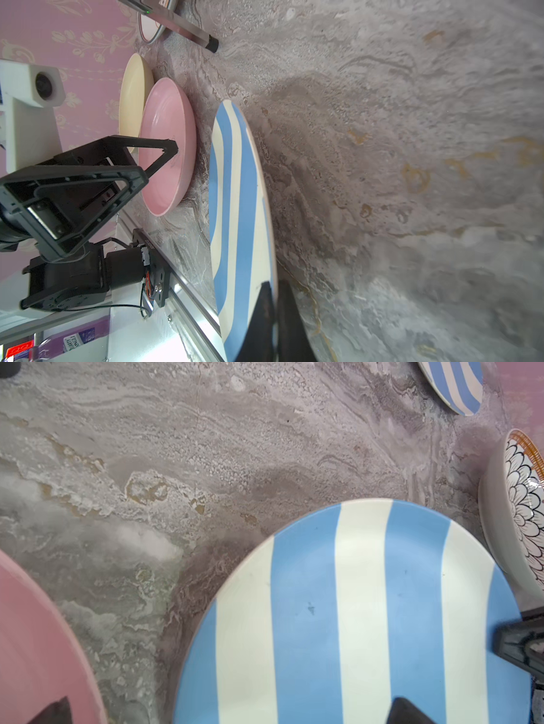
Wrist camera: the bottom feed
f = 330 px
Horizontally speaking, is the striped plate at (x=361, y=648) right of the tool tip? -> yes
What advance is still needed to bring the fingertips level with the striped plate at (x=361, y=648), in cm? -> 6 centimeters
